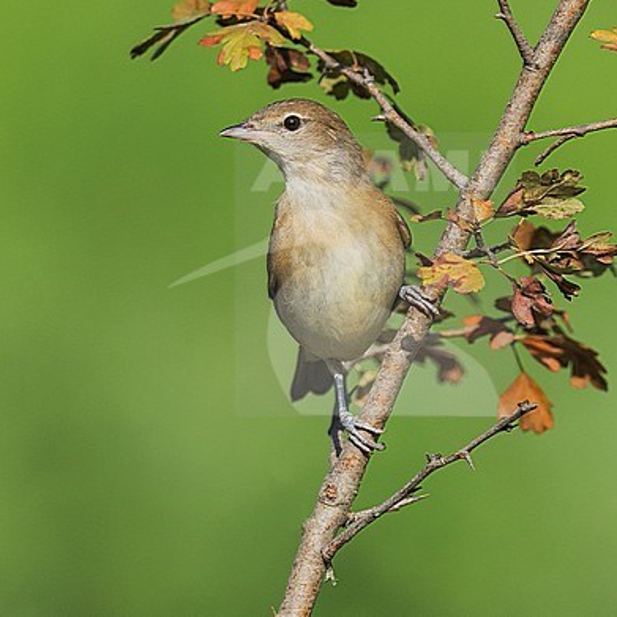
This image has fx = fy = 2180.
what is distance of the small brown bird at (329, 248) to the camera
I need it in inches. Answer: 27.0 in.
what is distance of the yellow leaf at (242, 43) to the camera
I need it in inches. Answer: 24.3 in.
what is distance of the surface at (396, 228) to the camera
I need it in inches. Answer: 27.3 in.
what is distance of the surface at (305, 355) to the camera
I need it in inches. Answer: 26.8 in.
